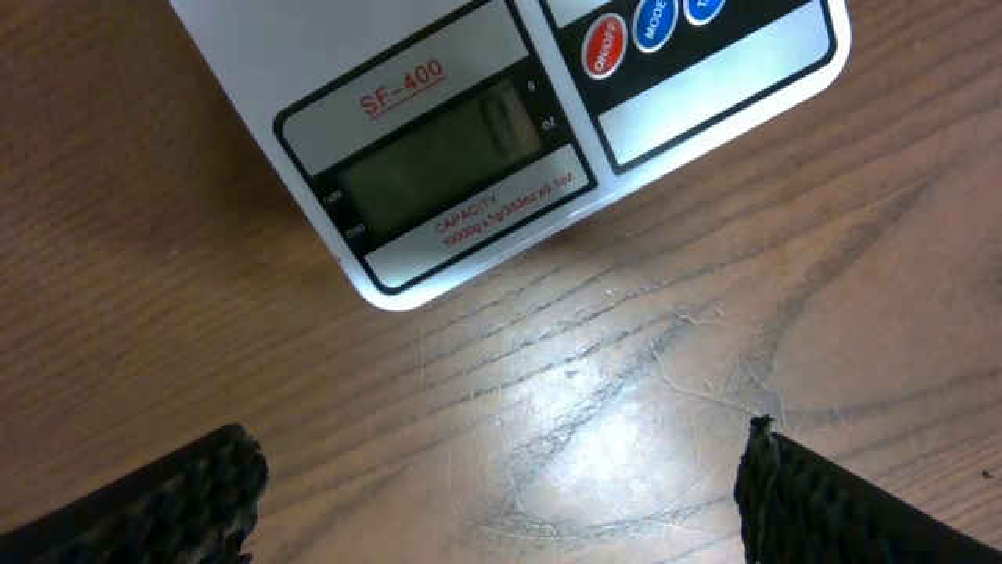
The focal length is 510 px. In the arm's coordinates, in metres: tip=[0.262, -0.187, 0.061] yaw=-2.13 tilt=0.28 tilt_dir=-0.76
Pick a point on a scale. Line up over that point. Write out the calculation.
Scale: pixel (457, 119)
Where the gripper would land: (488, 344)
Offset right in the picture ≈ -0.009 m
Offset up in the picture ≈ 0.067 m
Picture right, in the arm's axes = (cos(yaw), sin(yaw)) = (cos(-2.13), sin(-2.13)) = (-0.531, -0.848)
Picture up, in the arm's axes = (-sin(yaw), cos(yaw)) = (0.848, -0.531)
Move = offset right × picture right + offset up × picture up = -0.009 × (-0.531, -0.848) + 0.067 × (0.848, -0.531) = (0.062, -0.028) m
New position = tip + move = (0.262, -0.187) + (0.062, -0.028) = (0.324, -0.215) m
Distance to move = √(0.062² + (-0.028)²) = 0.068 m
Lined up to begin with (within 0.02 m)? 0.068 ≥ 0.02, so no
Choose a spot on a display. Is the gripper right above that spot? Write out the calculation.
Display: pixel (418, 174)
Where the gripper would land: (488, 344)
Offset right in the picture ≈ -0.020 m
Offset up in the picture ≈ 0.054 m
Picture right, in the arm's axes = (cos(yaw), sin(yaw)) = (cos(-2.13), sin(-2.13)) = (-0.531, -0.848)
Picture up, in the arm's axes = (-sin(yaw), cos(yaw)) = (0.848, -0.531)
Move = offset right × picture right + offset up × picture up = -0.020 × (-0.531, -0.848) + 0.054 × (0.848, -0.531) = (0.056, -0.012) m
New position = tip + move = (0.262, -0.187) + (0.056, -0.012) = (0.318, -0.199) m
Distance to move = √(0.056² + (-0.012)²) = 0.057 m
Lined up (within 0.02 m)? 0.057 ≥ 0.02, so no
